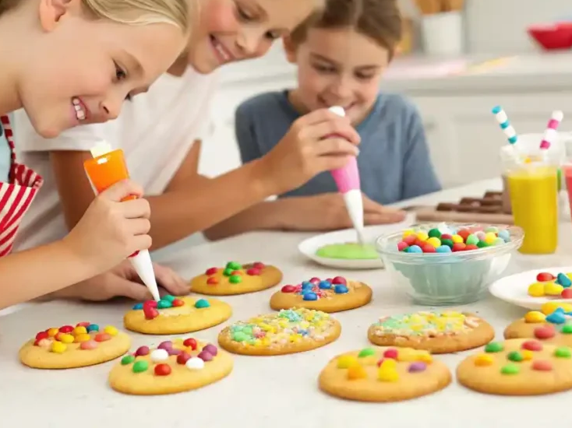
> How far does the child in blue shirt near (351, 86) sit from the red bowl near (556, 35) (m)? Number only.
1.37
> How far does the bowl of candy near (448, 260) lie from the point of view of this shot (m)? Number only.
1.42
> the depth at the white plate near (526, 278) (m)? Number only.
1.46
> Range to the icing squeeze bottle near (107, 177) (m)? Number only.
1.44
